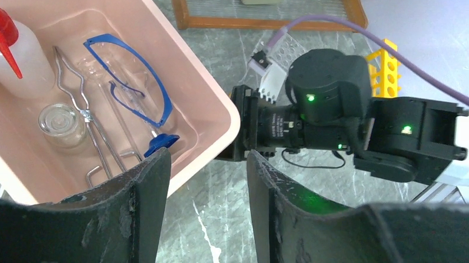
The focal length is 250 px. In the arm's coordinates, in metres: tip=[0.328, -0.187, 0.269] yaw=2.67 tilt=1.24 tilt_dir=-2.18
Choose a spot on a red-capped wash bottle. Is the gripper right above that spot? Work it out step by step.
Red-capped wash bottle: at (5, 47)
Spot straight below the gripper: (149, 186)
Offset right in the image ≈ -0.157 m
Offset up in the image ≈ 0.106 m
Image right, in the arm's axes = (cos(yaw), sin(yaw)) = (cos(2.67), sin(2.67)) = (-0.891, 0.454)
Image up, in the arm's axes = (-sin(yaw), cos(yaw)) = (-0.454, -0.891)
Move = offset right × image right + offset up × image up = -0.157 × (-0.891, 0.454) + 0.106 × (-0.454, -0.891) = (0.092, -0.166) m
Target = tip + move = (0.328, -0.187) + (0.092, -0.166) = (0.420, -0.353) m
Distance to move = √(0.092² + (-0.166)²) = 0.190 m
Lined up (within 0.02 m)? 0.190 ≥ 0.02, so no
